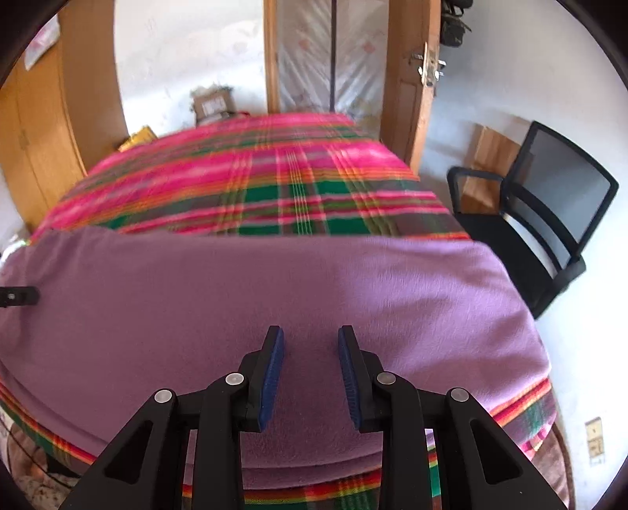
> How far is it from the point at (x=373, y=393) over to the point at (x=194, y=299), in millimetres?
Around 121 millimetres.
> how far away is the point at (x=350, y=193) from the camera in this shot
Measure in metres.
It's about 0.252 metres away.
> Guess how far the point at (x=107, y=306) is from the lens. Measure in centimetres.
Depth: 13.5 centimetres.
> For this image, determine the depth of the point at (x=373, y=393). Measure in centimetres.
Somewhere near 7.4 centimetres.
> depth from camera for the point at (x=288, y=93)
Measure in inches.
Estimated at 53.3 inches.
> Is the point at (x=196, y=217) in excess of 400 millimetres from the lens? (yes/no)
No.
